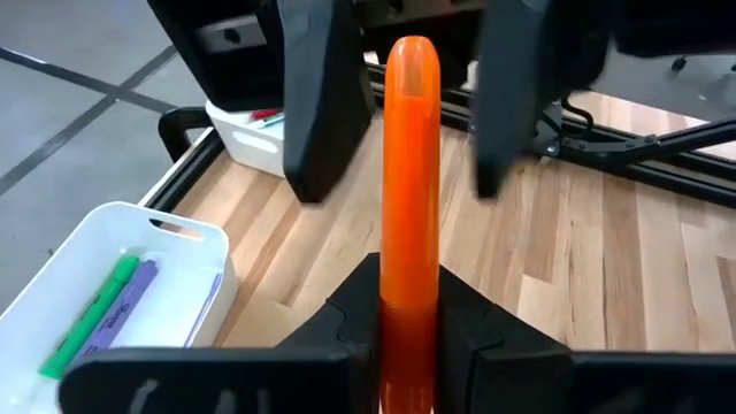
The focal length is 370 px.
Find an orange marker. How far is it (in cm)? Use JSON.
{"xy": [409, 237], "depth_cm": 7.7}
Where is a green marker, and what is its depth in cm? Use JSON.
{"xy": [54, 366], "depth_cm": 31.8}
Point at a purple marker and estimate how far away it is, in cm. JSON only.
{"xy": [106, 323], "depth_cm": 34.2}
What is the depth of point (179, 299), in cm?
37.8
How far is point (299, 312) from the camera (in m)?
0.382
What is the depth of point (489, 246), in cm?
44.0
